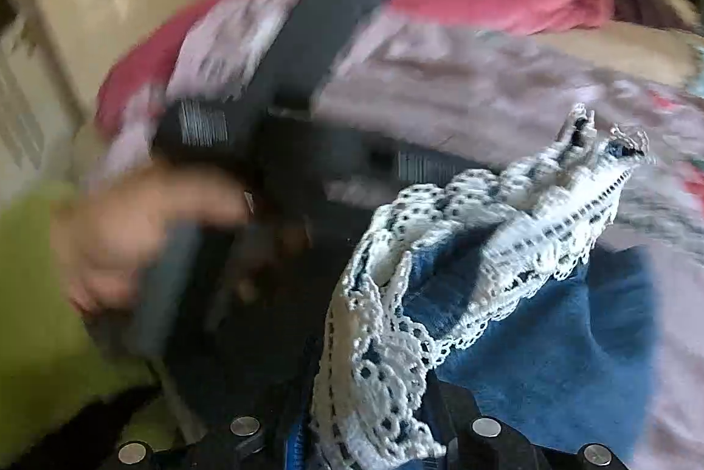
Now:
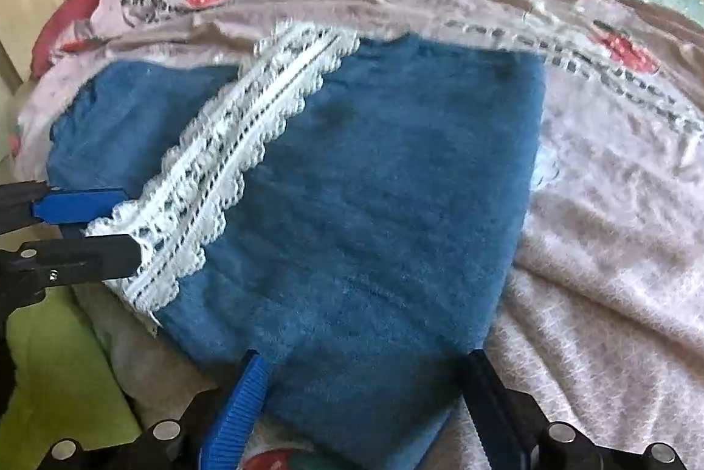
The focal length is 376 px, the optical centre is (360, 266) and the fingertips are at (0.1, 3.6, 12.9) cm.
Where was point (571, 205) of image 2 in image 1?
[657, 423]
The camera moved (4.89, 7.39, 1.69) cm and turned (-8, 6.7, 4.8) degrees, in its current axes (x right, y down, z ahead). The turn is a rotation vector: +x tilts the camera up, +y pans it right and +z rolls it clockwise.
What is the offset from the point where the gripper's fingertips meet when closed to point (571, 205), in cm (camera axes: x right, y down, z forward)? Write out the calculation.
In image 1: (657, 423)
Lens distortion: too large to triangulate
Estimated depth ≈ 14.2 cm
Right of the camera ≈ 9.1 cm
Down from the camera ≈ -2.6 cm
From the fingertips = (right, down, depth) − fingertips = (9.1, -2.6, 14.2) − (0.1, 3.6, 12.9) = (9.0, -6.2, 1.3) cm
Is that point where the fingertips would close? no
